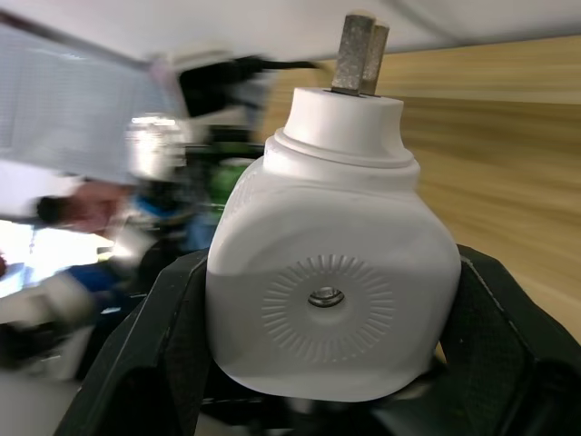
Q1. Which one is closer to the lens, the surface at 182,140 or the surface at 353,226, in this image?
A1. The nearer one is the surface at 353,226.

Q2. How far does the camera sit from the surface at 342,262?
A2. Estimated at 0.074 m.

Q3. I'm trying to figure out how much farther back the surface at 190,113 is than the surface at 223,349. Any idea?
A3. Close to 0.167 m.

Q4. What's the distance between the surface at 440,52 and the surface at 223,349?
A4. My estimate is 0.376 m.

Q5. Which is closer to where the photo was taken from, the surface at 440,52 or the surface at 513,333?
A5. It looks like the surface at 513,333 is nearer.

